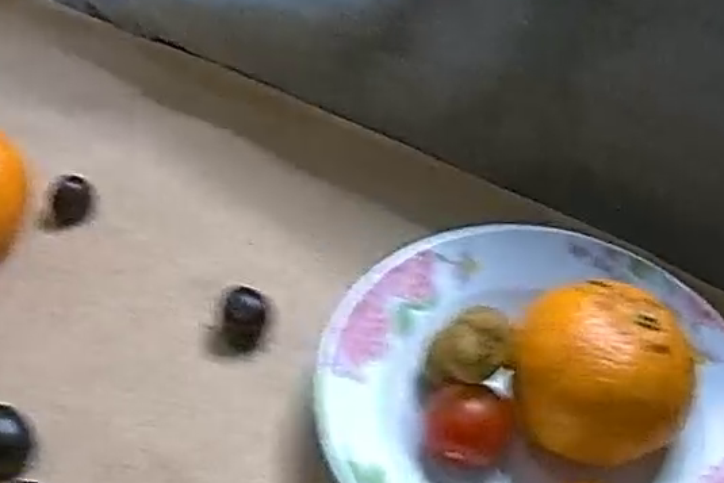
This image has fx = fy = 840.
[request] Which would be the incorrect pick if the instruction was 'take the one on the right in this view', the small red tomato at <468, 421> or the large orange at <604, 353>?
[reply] The small red tomato
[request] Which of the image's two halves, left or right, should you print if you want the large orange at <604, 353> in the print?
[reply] Right
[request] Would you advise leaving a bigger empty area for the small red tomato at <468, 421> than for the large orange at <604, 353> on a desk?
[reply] No
